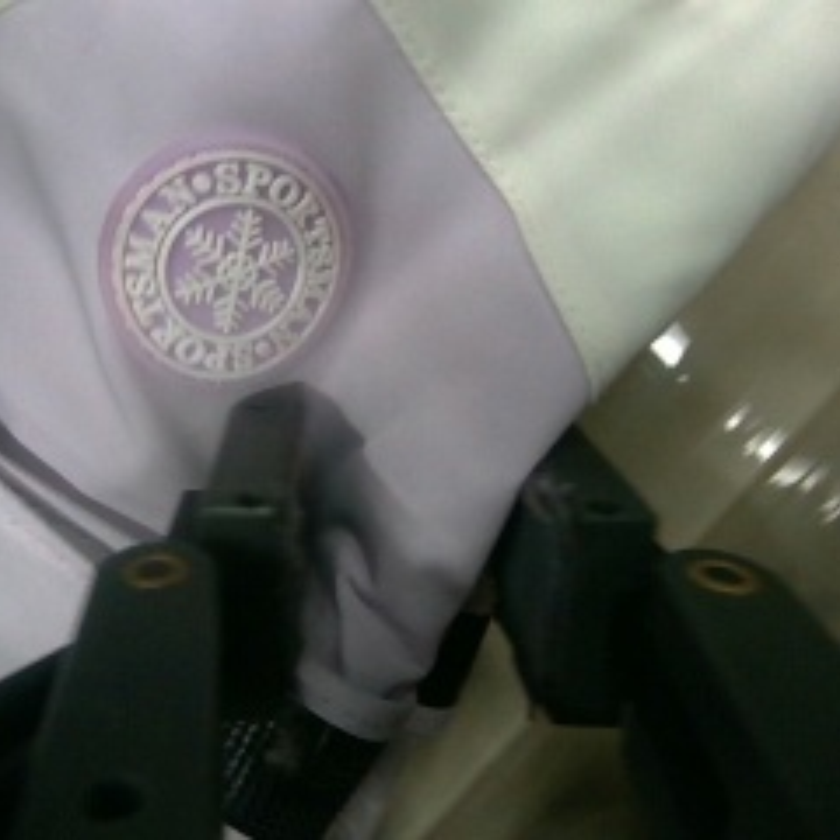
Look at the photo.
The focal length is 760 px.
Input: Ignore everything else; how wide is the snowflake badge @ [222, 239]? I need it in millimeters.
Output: 26 millimeters
